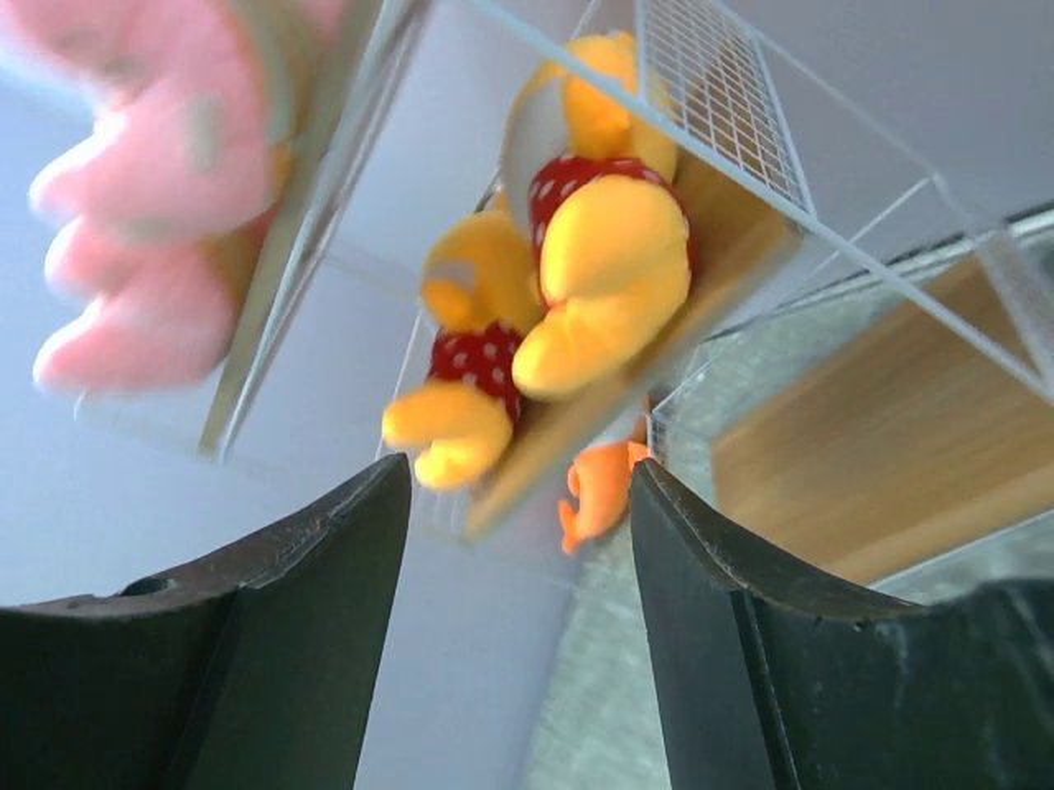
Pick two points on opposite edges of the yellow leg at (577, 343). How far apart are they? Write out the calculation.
Actual size ≈ 8.0 cm
Endpoints: (514, 375), (688, 288)
Apparent size = √((688 - 514)² + (375 - 288)²) = 195 px
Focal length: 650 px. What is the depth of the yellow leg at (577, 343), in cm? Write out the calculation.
Depth = focal length × actual size / apparent size = 650 × 8.0 / 195 = 26.7 cm
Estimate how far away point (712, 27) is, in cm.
34.0
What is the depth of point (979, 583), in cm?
37.0
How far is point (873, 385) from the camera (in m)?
0.48
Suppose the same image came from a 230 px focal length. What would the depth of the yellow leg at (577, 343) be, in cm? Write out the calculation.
Depth = focal length × actual size / apparent size = 230 × 8.0 / 195 = 9.4 cm
